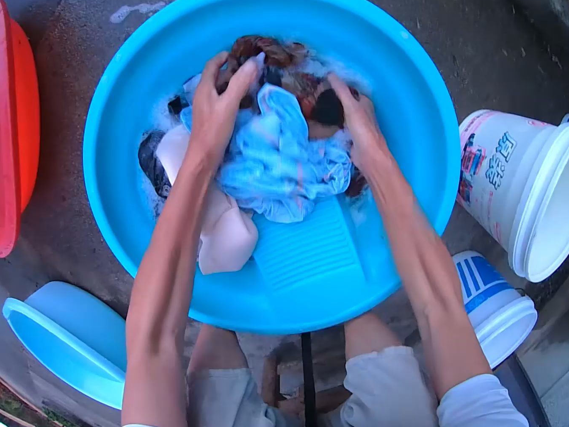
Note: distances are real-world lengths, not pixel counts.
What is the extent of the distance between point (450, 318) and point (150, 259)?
1.094 feet

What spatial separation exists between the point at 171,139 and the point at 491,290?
26.95 inches

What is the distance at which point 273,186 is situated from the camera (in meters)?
0.30

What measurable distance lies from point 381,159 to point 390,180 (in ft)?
0.09

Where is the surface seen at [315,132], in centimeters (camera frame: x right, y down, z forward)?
(3.8, -9.8, 30.2)

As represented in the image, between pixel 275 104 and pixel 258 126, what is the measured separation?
33mm

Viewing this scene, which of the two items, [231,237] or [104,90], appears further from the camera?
[231,237]

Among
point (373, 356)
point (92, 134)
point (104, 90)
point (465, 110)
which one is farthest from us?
point (465, 110)

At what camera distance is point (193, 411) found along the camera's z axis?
212 mm

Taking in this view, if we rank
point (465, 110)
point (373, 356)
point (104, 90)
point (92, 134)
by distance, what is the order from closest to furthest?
point (104, 90) < point (92, 134) < point (373, 356) < point (465, 110)

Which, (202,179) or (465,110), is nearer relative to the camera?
(202,179)

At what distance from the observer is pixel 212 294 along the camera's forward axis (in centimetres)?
40.7

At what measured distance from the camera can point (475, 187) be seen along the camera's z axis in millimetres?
360

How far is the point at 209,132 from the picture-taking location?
0.26m

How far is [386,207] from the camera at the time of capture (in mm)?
309

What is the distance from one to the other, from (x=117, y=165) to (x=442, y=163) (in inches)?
16.92

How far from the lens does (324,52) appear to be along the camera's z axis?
285 millimetres

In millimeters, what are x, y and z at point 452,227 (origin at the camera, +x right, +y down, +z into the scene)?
(395, 37, 520)

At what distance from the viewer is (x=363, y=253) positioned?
410 mm

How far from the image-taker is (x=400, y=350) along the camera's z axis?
0.28m

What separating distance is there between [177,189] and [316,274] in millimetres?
239

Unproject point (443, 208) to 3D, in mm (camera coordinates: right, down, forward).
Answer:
(217, -4, 306)

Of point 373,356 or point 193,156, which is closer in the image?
point 193,156
